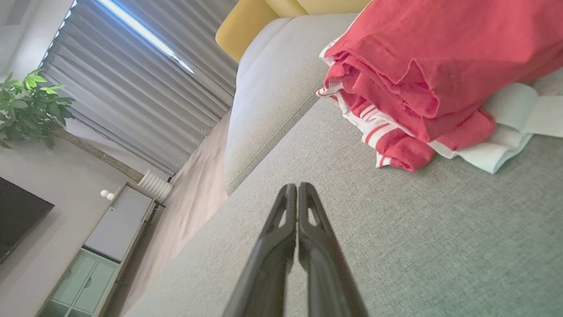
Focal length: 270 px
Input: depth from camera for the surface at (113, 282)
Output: 2.103 meters
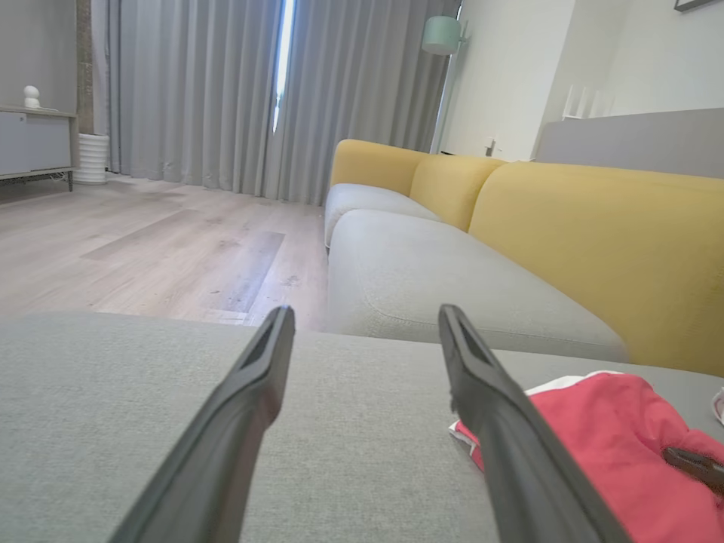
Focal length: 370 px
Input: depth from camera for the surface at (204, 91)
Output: 3.320 meters
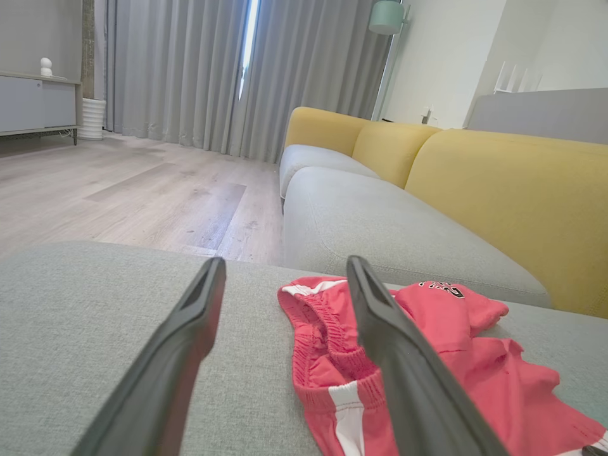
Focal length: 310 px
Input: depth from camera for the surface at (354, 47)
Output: 3.369 meters
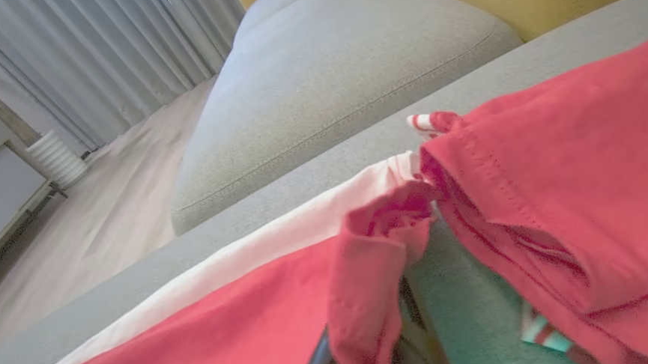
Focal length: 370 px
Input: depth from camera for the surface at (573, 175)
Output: 0.117 meters
